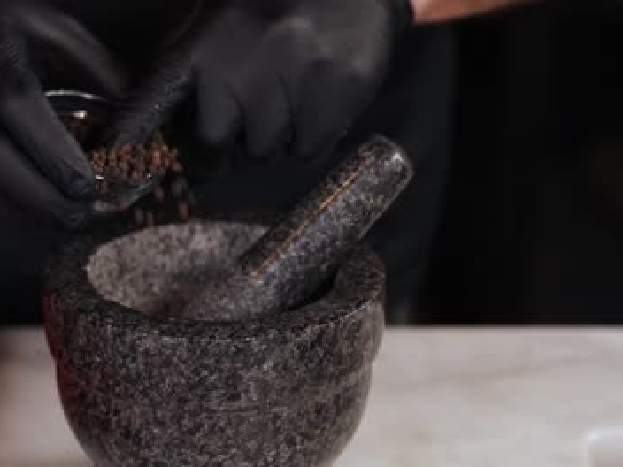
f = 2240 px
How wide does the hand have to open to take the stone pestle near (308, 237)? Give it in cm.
Close to 3.2 centimeters.

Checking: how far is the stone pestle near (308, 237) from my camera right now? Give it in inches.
I'd say 38.2 inches.

